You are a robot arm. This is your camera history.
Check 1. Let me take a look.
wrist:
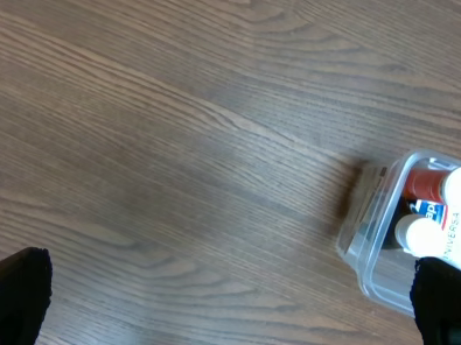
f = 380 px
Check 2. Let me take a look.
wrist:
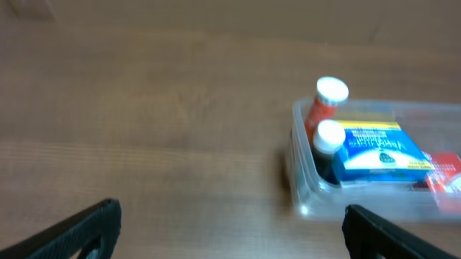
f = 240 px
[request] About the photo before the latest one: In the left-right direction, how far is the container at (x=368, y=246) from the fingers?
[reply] 113 mm to the right
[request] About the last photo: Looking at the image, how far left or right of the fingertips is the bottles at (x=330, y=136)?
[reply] 104 mm to the right
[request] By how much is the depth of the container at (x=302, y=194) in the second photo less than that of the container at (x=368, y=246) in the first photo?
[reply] 41 mm
